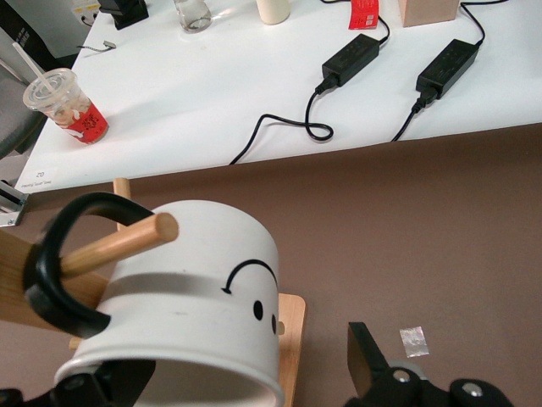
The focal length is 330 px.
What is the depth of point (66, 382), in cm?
10.2
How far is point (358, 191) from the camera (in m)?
0.473
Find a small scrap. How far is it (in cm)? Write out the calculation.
Position in the image: (414, 341)
Edge pixels: (403, 344), (425, 339)
Size in the image = sqrt((425 - 403)**2 + (344 - 339)**2) = 23 px
True size ~ 2.5 cm
Distance from the camera = focal length * true size / size in the image = 330 * 2.5 / 23 = 35.9 cm
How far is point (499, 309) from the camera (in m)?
0.363
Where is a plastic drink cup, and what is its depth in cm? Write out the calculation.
Position in the image: (64, 105)
Edge pixels: (57, 124), (80, 88)
Size in the image = sqrt((80 - 57)**2 + (124 - 88)**2) = 43 px
True size ~ 8.1 cm
Distance from the camera = focal length * true size / size in the image = 330 * 8.1 / 43 = 62.2 cm
